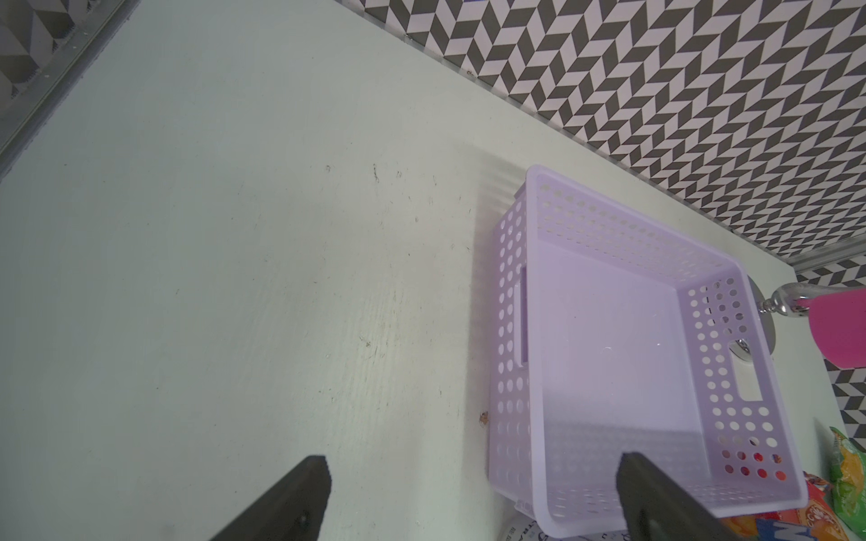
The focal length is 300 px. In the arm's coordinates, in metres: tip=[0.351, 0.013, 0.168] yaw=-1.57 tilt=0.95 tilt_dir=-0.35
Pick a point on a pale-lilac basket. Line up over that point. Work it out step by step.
Pale-lilac basket: at (510, 328)
Spot straight below the gripper: (366, 439)
Offset right in the picture ≈ 0.101 m
Offset up in the picture ≈ 0.078 m
Picture right, in the arm's axes = (cos(yaw), sin(yaw)) = (cos(-1.57), sin(-1.57)) = (0.001, -1.000)
Picture up, in the arm's axes = (-sin(yaw), cos(yaw)) = (1.000, 0.001)
Move = offset right · picture right + offset up · picture up = 0.101 · (0.001, -1.000) + 0.078 · (1.000, 0.001) = (0.078, -0.101) m
Goal = tip + move = (0.351, 0.013) + (0.078, -0.101) = (0.429, -0.088) m
Length of the move = √(0.078² + (-0.101)²) = 0.128 m
Already lined up (within 0.02 m)? 0.128 ≥ 0.02, so no
